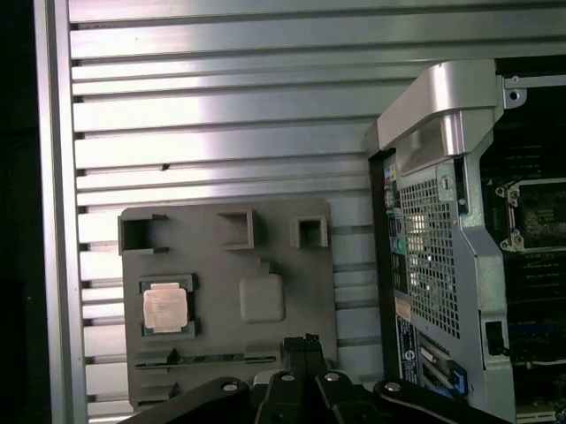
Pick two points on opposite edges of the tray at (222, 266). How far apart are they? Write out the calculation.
Actual span ≈ 21.8 cm
Edge pixels: (125, 309), (334, 297)
Span in the image = √((334 - 125)² + (309 - 297)²) = 209 px
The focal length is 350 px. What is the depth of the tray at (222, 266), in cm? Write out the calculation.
Depth = focal length × actual span / span in the image = 350 × 21.8 / 209 = 36.5 cm
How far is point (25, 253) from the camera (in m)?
1.181
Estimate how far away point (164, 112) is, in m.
0.376
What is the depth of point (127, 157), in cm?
37.4
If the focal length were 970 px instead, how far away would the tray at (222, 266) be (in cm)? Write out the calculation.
Depth = focal length × actual span / span in the image = 970 × 21.8 / 209 = 101.2 cm
